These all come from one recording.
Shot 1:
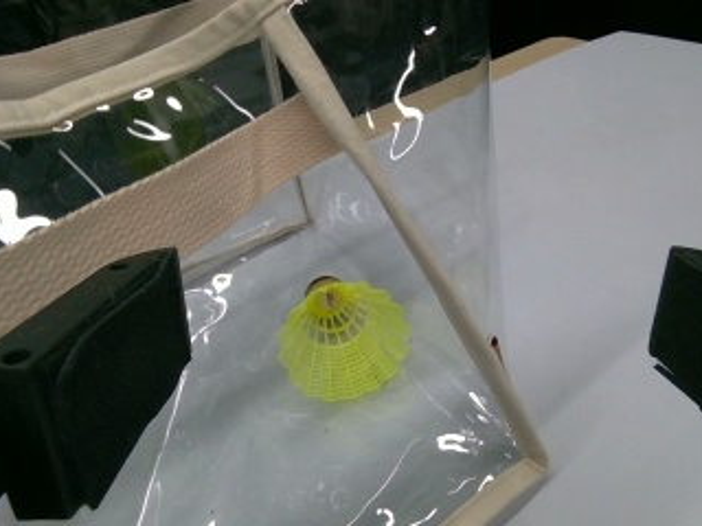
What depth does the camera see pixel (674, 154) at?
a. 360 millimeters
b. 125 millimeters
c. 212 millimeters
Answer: a
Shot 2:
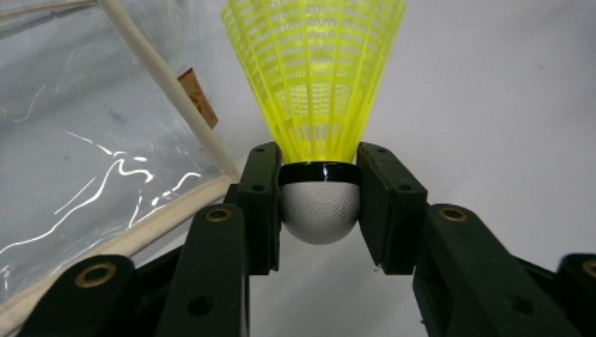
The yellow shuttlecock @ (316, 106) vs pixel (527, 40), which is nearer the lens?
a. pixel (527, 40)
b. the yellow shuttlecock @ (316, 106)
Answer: b
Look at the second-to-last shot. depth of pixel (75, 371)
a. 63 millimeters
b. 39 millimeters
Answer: a
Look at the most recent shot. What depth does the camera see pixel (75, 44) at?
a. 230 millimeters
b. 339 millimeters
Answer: a
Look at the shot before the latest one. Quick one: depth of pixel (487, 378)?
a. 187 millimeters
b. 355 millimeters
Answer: a
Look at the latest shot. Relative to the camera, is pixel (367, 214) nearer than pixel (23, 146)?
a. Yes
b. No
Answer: a
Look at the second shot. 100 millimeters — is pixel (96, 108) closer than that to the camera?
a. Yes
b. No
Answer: b
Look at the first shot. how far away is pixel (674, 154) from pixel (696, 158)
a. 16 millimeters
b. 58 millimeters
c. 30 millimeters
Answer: a
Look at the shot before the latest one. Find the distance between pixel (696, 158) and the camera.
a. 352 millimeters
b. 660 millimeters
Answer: a
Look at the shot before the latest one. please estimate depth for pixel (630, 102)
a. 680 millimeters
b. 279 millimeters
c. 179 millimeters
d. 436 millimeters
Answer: d
